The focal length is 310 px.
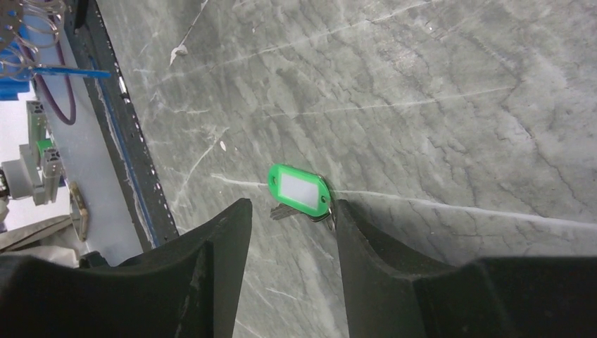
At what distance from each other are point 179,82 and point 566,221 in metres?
0.248

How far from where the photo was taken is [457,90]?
0.107m

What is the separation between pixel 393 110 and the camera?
0.410ft

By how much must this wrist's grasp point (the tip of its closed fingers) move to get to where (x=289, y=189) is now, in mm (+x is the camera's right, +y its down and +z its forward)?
(-2, -7, 22)

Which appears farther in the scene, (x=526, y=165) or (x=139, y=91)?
(x=139, y=91)

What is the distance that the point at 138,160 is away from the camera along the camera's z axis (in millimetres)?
336

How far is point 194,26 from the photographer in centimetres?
21.0

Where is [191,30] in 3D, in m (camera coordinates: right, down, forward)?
(-0.079, -0.096, 0.213)

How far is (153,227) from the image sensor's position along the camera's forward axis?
34.8 cm

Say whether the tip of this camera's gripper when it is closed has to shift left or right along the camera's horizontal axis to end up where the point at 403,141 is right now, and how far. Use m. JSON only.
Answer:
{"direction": "right", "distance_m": 0.046}

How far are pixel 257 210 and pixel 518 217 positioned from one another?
0.146 meters

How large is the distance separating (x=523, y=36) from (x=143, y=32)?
0.285m

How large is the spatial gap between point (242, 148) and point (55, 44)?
1.577 ft

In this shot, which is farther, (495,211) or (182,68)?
(182,68)

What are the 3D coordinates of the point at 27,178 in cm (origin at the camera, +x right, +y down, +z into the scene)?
(-78.7, 3.1, 85.9)

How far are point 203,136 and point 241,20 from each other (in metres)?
0.094

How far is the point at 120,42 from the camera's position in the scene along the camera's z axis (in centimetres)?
30.9

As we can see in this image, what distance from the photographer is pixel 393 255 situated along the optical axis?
7.8cm

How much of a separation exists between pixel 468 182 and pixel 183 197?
0.243m

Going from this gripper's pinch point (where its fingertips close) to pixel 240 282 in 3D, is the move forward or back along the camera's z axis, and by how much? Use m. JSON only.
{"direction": "back", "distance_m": 0.027}

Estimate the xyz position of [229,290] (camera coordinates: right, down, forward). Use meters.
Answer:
(-0.026, 0.043, 0.106)

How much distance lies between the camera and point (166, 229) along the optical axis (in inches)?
12.81

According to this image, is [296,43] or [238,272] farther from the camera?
[296,43]

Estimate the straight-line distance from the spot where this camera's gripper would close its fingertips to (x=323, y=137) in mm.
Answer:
37

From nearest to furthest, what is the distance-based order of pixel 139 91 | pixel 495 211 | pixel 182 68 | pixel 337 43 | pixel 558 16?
1. pixel 558 16
2. pixel 495 211
3. pixel 337 43
4. pixel 182 68
5. pixel 139 91

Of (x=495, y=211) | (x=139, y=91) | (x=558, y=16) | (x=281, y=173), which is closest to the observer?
(x=558, y=16)

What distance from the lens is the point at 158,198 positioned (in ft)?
1.059
